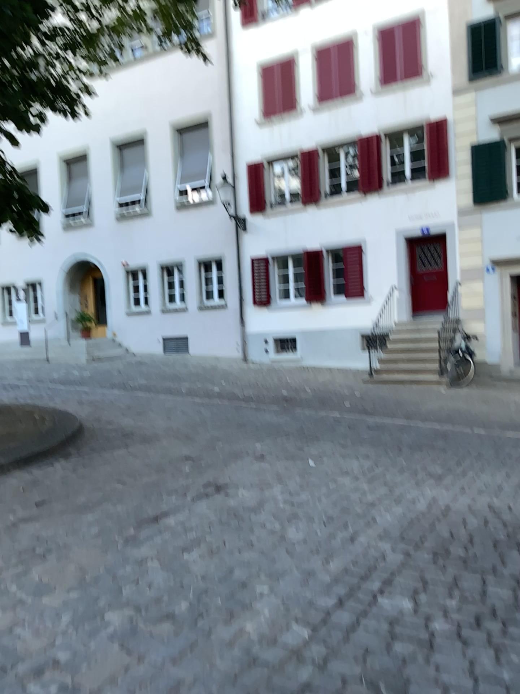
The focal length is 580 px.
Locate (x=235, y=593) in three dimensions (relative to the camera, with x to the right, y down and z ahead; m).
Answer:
(-0.11, 1.25, 2.85)

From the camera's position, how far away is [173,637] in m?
2.44

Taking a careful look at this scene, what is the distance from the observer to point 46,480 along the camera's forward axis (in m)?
4.77

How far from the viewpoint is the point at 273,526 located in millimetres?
3863

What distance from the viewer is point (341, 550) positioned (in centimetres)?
347

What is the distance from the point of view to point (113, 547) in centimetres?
342

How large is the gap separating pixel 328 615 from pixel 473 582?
90cm

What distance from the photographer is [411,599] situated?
2.84 metres

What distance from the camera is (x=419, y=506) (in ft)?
14.3

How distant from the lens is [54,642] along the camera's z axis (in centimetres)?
239

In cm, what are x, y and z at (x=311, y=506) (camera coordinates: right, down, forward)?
(39, 124, 429)

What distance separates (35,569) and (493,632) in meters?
2.30

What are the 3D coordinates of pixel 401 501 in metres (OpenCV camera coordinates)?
(1.10, 1.25, 4.47)

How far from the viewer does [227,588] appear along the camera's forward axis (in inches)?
114
